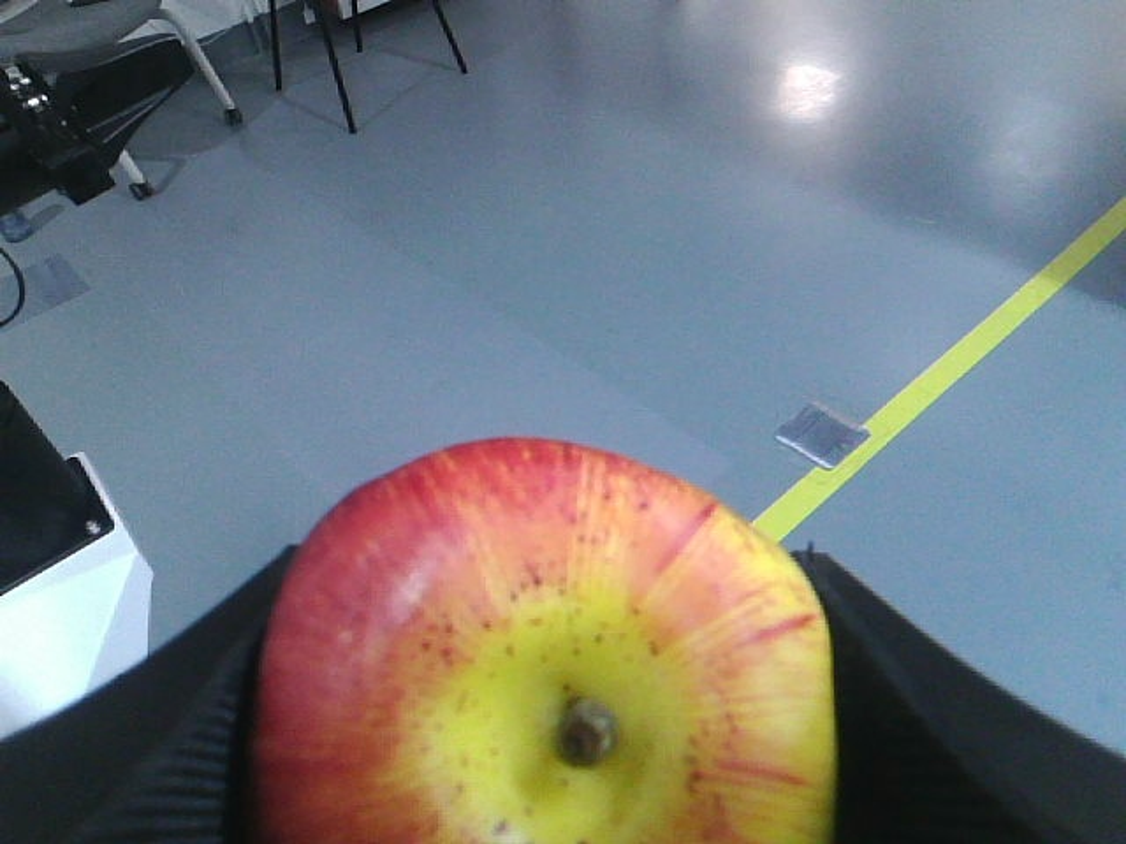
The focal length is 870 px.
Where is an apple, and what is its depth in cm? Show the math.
Location: (533, 642)
Opposite edges: (264, 640), (827, 640)
Size in the image = 827 - 264 = 563 px
Real size ≈ 6.1 cm
Depth = focal length · real size / size in the image = 870 · 6.1 / 563 = 9.4 cm
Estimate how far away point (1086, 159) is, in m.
2.08
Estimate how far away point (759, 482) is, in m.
1.48
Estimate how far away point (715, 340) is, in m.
1.76
